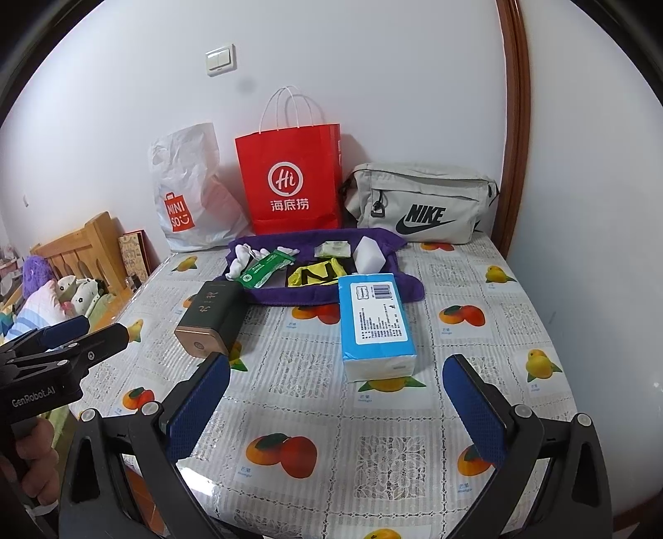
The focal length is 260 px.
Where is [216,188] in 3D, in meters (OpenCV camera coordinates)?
(-0.291, -0.225, 0.537)

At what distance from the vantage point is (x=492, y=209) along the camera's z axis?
65.7cm

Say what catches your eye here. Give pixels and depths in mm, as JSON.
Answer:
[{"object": "blue tissue pack", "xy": [375, 323], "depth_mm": 318}, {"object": "white sponge block", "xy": [369, 255], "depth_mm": 444}, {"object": "dark green tin", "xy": [211, 317], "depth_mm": 334}, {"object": "yellow-black pouch", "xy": [315, 274], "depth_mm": 471}, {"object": "green wipes pack", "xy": [264, 269], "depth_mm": 474}]

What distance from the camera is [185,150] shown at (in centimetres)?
44.6

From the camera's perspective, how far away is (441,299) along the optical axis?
42.9cm

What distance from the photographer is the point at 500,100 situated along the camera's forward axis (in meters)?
0.460

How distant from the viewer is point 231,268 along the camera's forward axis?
1.512 ft

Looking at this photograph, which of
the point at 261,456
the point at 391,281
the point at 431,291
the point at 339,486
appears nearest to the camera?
the point at 339,486

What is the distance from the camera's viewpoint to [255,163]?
52.7 centimetres

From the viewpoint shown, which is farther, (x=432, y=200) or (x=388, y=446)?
(x=432, y=200)

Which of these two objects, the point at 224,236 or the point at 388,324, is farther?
the point at 224,236

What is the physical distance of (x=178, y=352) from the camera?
14.04 inches

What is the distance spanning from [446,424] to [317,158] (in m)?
0.539

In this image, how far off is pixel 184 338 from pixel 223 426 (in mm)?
143

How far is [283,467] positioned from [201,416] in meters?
0.213

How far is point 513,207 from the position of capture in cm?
59.6

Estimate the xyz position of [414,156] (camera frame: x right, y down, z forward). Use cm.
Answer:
(20.6, -33.5, 60.0)

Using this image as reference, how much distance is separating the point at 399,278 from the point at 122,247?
1.072 metres
